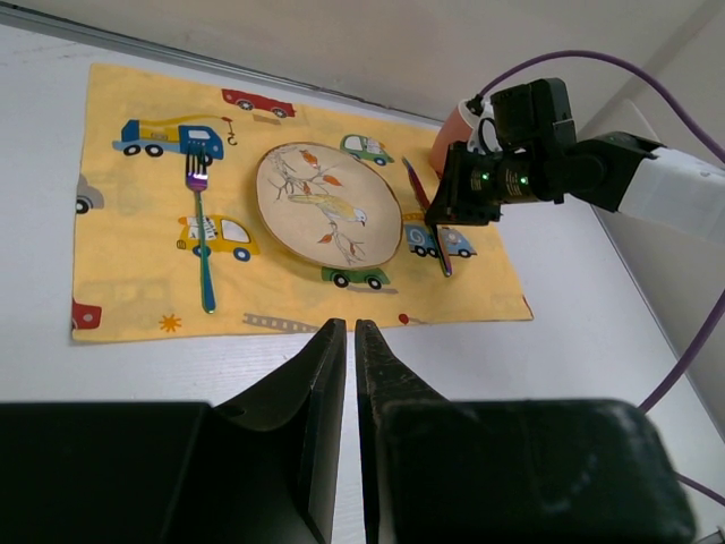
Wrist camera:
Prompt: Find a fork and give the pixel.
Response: column 203, row 244

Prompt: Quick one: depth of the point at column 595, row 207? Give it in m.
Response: 0.905

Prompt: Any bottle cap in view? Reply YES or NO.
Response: NO

